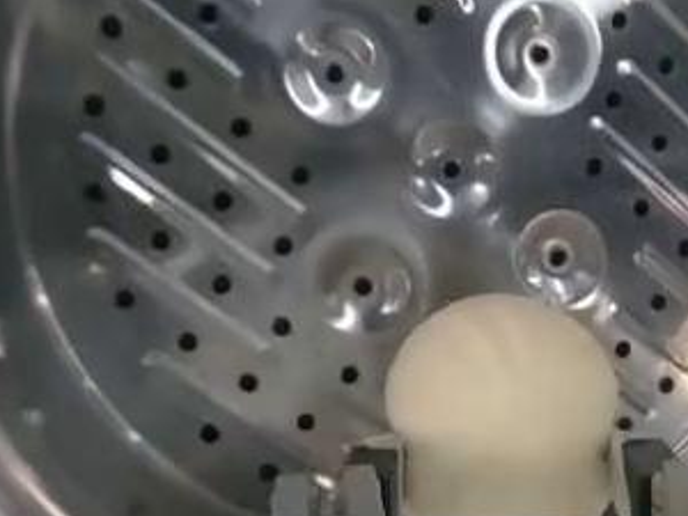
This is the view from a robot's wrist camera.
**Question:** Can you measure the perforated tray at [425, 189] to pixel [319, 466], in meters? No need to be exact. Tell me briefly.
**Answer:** As the crow flies, the perforated tray at [425, 189] to pixel [319, 466] is 0.10 meters.

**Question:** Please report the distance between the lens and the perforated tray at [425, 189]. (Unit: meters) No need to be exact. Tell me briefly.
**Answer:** Measured from the camera, the perforated tray at [425, 189] is 0.26 meters away.

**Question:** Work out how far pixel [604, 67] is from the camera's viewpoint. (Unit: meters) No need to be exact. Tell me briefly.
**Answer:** Relative to the camera, pixel [604, 67] sits at a depth of 0.26 meters.

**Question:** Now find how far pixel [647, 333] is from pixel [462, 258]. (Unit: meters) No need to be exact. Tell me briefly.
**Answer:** The Euclidean distance from pixel [462, 258] to pixel [647, 333] measures 0.07 meters.

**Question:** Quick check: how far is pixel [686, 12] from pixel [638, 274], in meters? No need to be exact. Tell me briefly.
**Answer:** The actual distance between pixel [686, 12] and pixel [638, 274] is close to 0.10 meters.

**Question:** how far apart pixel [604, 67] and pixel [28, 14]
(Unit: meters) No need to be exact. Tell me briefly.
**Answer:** In the real scene, pixel [604, 67] and pixel [28, 14] are separated by 0.18 meters, point to point.

